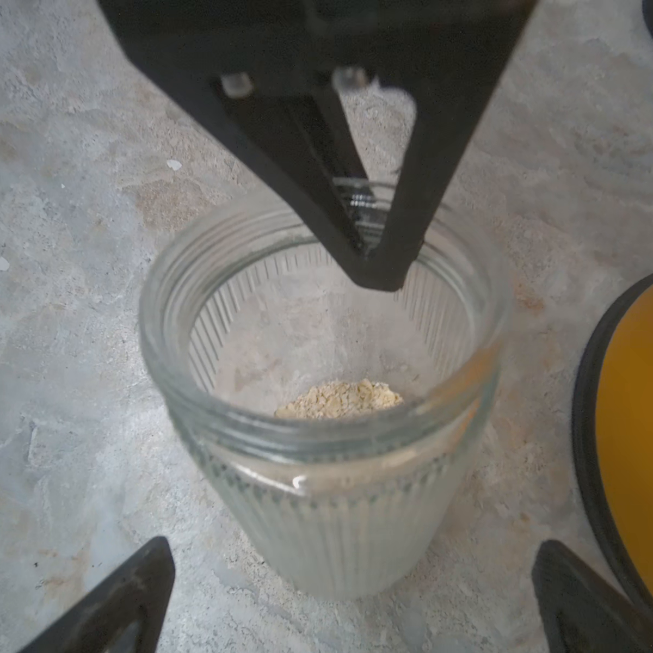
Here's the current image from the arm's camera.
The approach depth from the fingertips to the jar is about 13.6 centimetres.
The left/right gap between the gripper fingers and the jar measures 5.8 centimetres to the left.
